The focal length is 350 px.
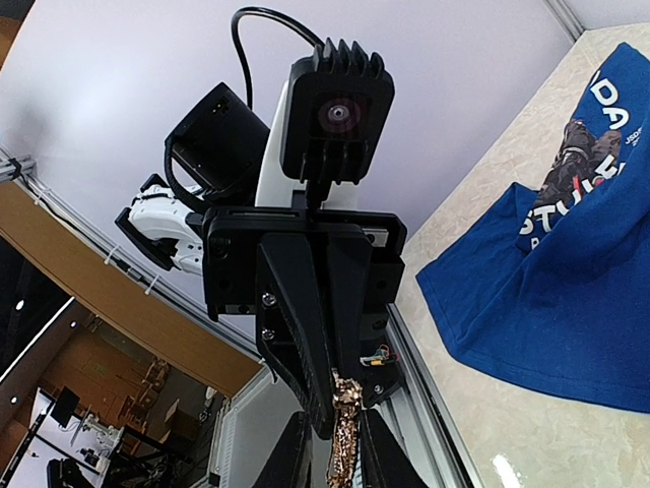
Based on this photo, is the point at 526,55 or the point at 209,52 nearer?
the point at 209,52

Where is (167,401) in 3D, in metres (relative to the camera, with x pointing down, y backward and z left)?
(2.072, -3.937, 2.128)

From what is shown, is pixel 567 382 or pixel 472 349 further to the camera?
pixel 472 349

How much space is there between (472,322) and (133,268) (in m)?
0.61

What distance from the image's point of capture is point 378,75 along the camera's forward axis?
10.1 centimetres

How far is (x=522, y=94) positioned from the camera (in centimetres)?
59.3

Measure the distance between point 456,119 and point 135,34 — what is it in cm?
62.5

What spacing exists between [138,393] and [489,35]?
16.476 feet

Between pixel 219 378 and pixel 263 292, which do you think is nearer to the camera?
pixel 263 292

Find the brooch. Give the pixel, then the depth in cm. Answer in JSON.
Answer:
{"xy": [345, 438], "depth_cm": 8.8}

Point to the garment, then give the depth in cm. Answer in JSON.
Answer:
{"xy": [569, 306], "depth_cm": 27.6}

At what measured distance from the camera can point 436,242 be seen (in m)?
0.55

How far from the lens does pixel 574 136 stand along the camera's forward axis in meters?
0.30

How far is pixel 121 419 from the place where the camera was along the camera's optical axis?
137.06 inches

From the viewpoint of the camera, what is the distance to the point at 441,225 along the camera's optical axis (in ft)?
1.88

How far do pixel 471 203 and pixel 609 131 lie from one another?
27.3cm

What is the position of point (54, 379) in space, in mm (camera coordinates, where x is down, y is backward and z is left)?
(1730, -3240, 3502)

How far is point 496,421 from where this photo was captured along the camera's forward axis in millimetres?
272

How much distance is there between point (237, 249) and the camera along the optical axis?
0.15 m
